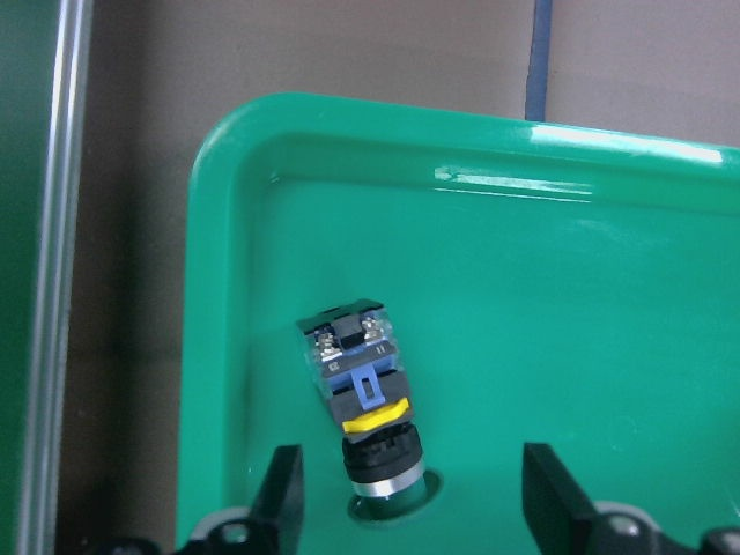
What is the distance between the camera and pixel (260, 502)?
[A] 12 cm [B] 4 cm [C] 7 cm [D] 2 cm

A

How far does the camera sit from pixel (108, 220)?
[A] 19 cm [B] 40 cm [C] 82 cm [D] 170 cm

A

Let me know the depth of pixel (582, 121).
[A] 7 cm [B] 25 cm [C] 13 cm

B

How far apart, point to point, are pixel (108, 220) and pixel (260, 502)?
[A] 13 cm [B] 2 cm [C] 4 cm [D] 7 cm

A

